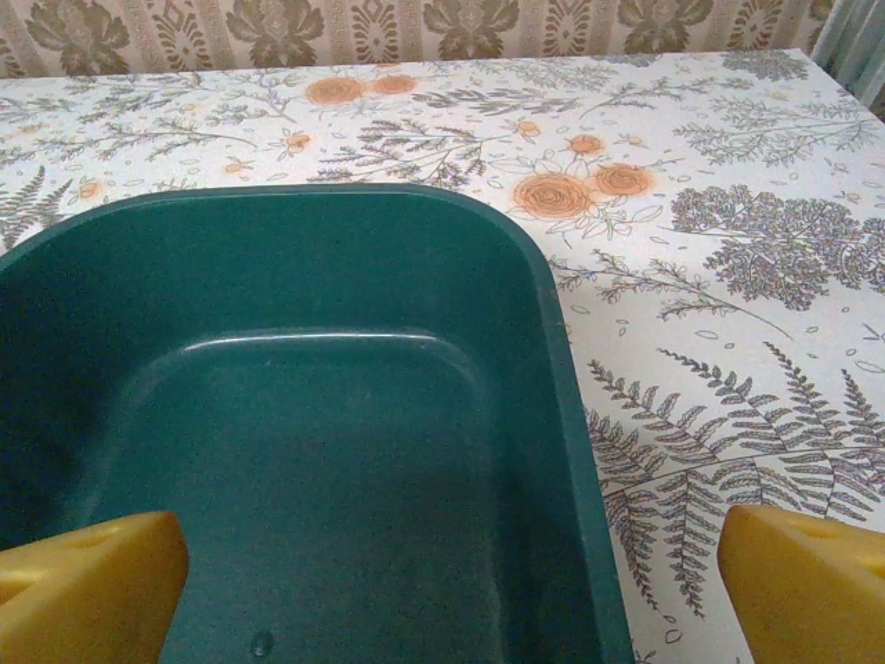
**Question:** Would a 7 centimetres advance of the TCP along its approach vector fall short of the teal tray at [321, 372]? Reply YES or NO.
**Answer:** YES

**Question:** L/R offset to the teal tray from the tips, in cm? Use signs: + is right.
**Answer:** -4.7

